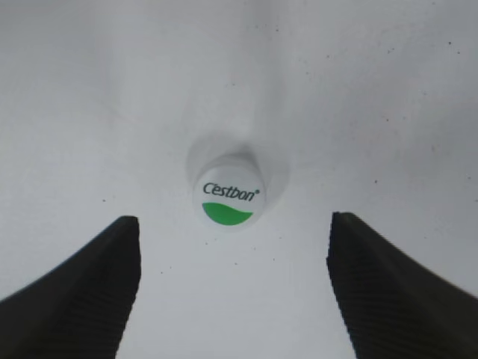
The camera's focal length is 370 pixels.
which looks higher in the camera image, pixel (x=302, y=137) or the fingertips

pixel (x=302, y=137)

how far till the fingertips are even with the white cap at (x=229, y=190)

1.2 in

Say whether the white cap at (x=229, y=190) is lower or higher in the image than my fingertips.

higher

